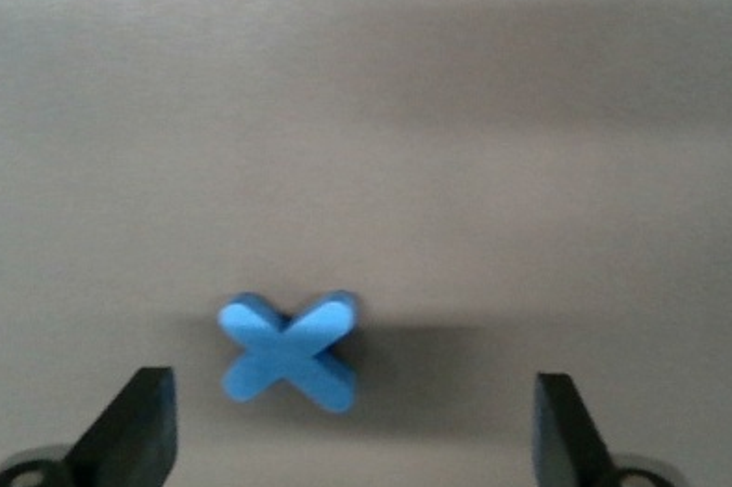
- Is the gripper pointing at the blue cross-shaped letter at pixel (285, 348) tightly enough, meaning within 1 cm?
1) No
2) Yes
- 1) No
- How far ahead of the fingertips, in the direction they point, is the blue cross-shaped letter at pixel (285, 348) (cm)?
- 1.0 cm
